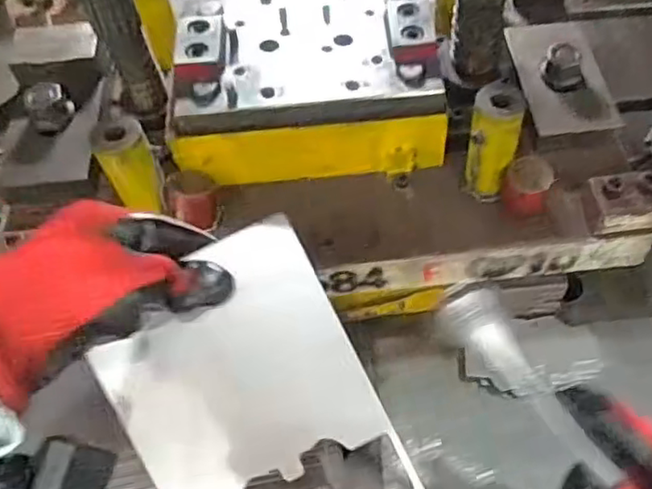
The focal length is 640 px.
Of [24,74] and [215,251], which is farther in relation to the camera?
[24,74]

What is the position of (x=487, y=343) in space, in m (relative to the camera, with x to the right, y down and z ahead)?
(0.075, 0.046, 0.290)

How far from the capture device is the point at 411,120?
0.545 metres

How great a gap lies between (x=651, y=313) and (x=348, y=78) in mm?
407

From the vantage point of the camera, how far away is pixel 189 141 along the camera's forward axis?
0.549 metres

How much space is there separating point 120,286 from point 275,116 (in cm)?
28.1

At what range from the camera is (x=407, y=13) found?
573mm

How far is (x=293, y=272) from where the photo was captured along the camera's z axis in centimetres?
34.8

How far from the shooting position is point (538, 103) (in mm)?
605

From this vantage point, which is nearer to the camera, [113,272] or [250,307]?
[113,272]

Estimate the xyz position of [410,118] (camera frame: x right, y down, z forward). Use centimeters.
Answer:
(7.2, -10.6, 54.2)

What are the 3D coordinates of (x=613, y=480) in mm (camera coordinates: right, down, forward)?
(139, 114, 293)

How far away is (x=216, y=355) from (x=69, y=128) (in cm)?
38.5

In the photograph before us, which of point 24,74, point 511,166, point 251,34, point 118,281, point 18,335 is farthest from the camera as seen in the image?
point 24,74

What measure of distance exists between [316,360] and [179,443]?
8.0 centimetres

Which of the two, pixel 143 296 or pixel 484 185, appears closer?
pixel 143 296

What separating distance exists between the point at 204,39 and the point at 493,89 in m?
0.247

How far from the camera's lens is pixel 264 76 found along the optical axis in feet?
1.813

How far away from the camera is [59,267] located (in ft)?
0.929

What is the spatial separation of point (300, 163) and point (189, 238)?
0.244m

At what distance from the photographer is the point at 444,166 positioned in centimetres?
58.8

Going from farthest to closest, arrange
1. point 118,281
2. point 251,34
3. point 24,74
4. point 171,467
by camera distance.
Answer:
point 24,74
point 251,34
point 171,467
point 118,281

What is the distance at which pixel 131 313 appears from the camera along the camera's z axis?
297 mm
